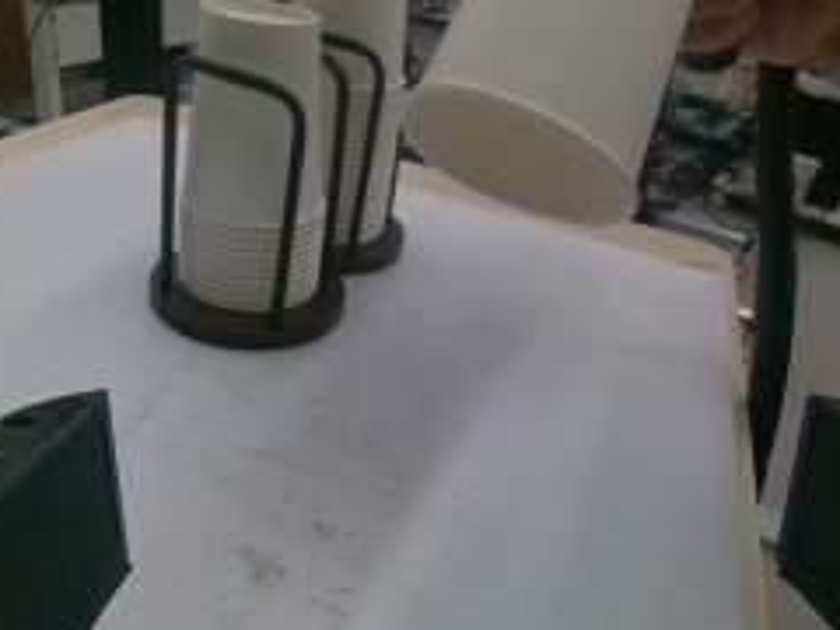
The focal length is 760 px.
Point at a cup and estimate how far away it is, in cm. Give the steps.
Position in the image: (533, 103)
Endpoints: (435, 59), (652, 118)
Apparent size = √((652 - 435)² + (118 - 59)²) = 225 px
True size ≈ 5.8 cm
Depth = focal length · true size / apparent size = 760 · 5.8 / 225 = 19.6 cm
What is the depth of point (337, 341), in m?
0.408
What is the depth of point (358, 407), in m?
0.362
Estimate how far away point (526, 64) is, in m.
0.182
